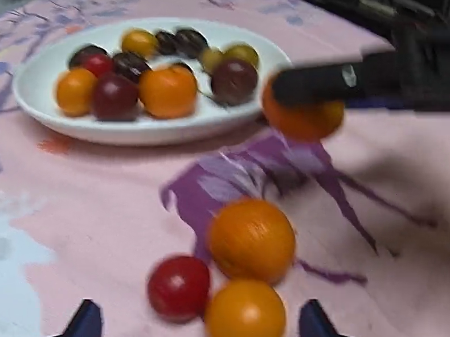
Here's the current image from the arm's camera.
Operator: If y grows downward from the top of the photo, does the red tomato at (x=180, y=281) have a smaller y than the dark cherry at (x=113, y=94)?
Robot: no
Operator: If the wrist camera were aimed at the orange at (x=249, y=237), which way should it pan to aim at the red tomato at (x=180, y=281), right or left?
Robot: left
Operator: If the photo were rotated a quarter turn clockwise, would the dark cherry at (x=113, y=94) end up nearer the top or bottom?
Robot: top
